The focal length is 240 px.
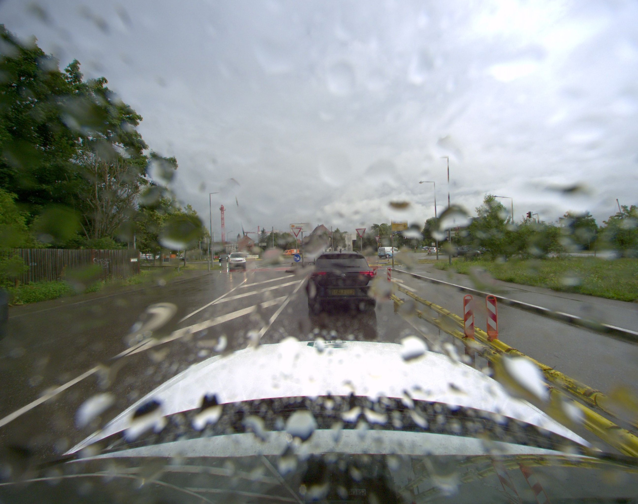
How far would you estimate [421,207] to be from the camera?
849 inches

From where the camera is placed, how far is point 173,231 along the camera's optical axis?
1346 inches

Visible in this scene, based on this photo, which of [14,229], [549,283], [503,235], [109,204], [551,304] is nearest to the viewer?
[551,304]

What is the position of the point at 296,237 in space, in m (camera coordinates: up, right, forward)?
(1.00, -2.04, 18.39)

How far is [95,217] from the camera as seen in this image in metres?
13.7

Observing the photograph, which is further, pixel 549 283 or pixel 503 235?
pixel 503 235

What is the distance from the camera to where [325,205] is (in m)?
22.3

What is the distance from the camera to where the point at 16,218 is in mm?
10109

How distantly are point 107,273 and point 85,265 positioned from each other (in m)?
1.33

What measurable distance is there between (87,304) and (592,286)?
16398 mm

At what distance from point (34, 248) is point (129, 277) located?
15.2ft

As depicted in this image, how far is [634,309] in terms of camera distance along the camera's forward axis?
16.9 ft

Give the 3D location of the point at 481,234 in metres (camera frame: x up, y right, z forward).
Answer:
(1.36, 13.63, 20.56)

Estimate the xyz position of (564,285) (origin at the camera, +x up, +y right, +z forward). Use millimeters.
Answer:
(-1056, 7435, 7353)

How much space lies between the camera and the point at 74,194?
509 inches

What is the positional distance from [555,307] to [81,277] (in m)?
18.1

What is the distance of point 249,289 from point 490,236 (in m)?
20.0

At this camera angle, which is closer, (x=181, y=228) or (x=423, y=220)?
(x=423, y=220)

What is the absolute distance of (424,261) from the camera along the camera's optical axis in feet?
90.0

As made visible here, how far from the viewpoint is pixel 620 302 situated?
5.74m

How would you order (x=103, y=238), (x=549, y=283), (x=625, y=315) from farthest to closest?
(x=103, y=238)
(x=549, y=283)
(x=625, y=315)

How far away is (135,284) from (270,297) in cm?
1101

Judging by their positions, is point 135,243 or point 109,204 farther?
point 135,243
